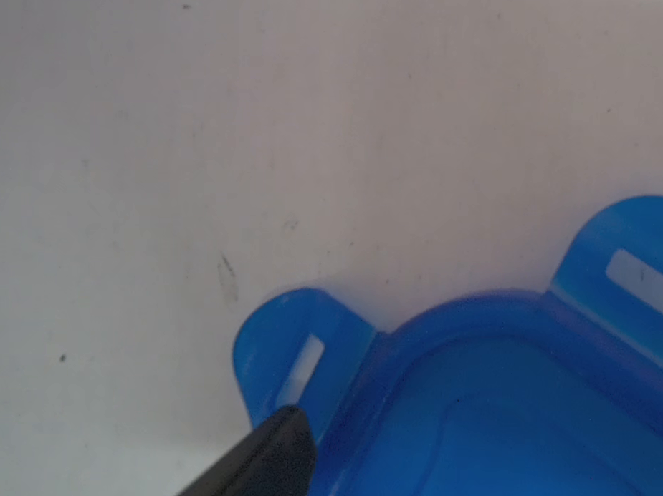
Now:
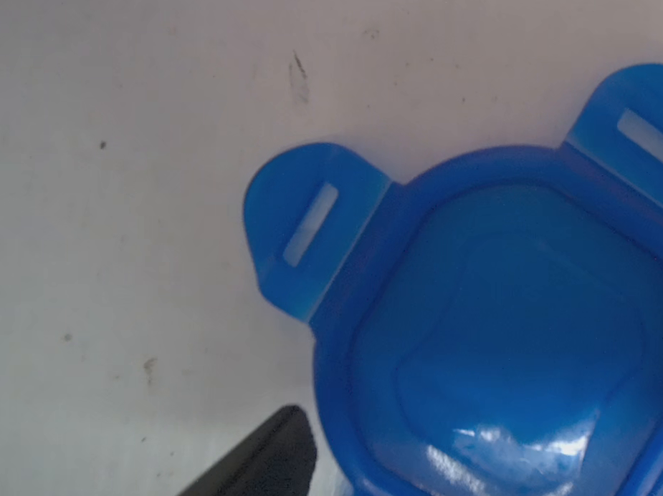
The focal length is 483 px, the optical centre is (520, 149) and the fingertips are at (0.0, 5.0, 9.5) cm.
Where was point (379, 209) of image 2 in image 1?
[366, 359]
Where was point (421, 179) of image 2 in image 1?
[404, 329]
